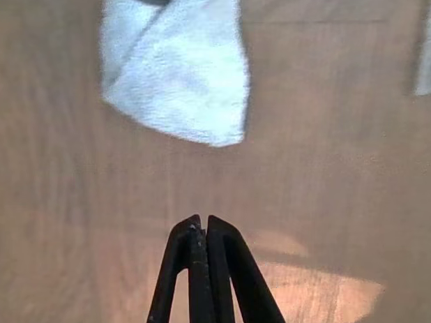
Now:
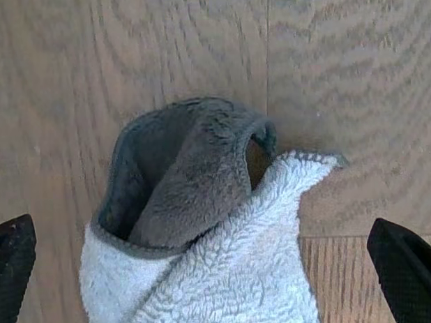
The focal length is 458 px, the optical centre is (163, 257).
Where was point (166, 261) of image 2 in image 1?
[155, 5]
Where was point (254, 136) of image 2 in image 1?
out of view
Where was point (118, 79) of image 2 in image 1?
out of view
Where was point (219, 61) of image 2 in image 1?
out of view
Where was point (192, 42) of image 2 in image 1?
out of view
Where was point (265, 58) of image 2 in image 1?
out of view
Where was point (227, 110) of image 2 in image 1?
out of view
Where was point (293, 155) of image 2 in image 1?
out of view
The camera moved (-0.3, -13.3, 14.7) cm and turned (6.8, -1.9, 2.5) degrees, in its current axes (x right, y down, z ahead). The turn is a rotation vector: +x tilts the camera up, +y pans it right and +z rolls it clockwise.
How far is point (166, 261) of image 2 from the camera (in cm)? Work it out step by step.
Match in image 1: (155, 5)
Lens distortion: small
With the camera's turn undone = (155, 5) rotated by (-6.8, 1.9, -2.5) degrees = (161, 72)
Shift in y = 72 - 261 = -189 px
Pixels from centre = 72 - 257 = -185 px
Depth = (focal length · move down - pixels from centre · move ahead) / shift = (458 · (-13.3) - (-185) · 14.7) / (-189) = (-6091.4 - (-2719.5)) / (-189) = -3371.9 / (-189) = 17.8 cm
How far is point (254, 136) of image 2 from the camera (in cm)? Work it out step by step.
Match in image 1: out of view, so can't triangulate
Depth ≈ 20.1 cm
